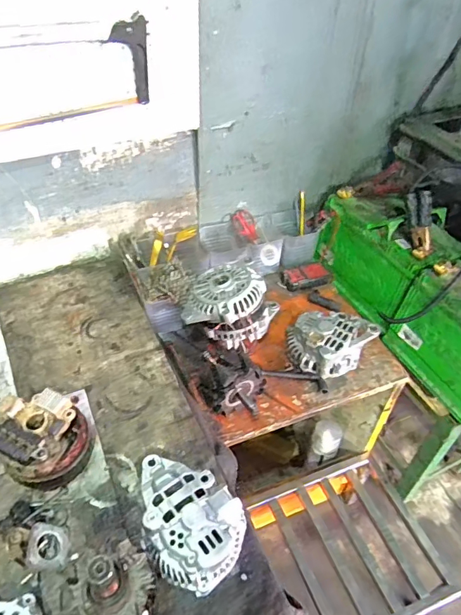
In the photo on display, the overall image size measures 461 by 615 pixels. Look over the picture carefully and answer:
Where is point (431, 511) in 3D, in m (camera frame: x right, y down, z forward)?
(0.512, 0.520, 1.150)

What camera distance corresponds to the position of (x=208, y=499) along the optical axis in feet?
1.77

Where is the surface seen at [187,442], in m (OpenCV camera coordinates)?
(-0.063, 0.197, 0.658)

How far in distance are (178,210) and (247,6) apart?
40.2 centimetres

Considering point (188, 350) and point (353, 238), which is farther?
point (353, 238)

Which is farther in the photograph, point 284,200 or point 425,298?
point 284,200

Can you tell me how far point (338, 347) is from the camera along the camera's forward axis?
0.82 metres

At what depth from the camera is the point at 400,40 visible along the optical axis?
37.31 inches

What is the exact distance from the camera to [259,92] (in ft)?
2.86

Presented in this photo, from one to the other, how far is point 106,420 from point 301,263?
23.92 inches

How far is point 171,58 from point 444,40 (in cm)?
65.1

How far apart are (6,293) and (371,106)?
2.839ft

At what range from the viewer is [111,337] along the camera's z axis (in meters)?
0.80

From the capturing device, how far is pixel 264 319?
850 mm

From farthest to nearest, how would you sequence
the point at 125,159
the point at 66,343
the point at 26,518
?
the point at 125,159 → the point at 66,343 → the point at 26,518

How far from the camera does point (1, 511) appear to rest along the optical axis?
0.58 m

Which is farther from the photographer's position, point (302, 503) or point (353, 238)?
point (353, 238)

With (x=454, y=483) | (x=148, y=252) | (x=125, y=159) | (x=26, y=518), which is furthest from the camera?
(x=454, y=483)

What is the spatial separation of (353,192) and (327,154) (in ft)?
0.35

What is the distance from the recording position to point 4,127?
0.69 meters

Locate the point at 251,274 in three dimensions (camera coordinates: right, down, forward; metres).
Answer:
(0.038, -0.061, 0.831)

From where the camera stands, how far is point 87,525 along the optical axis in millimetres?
575

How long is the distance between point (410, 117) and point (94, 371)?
90.4 centimetres
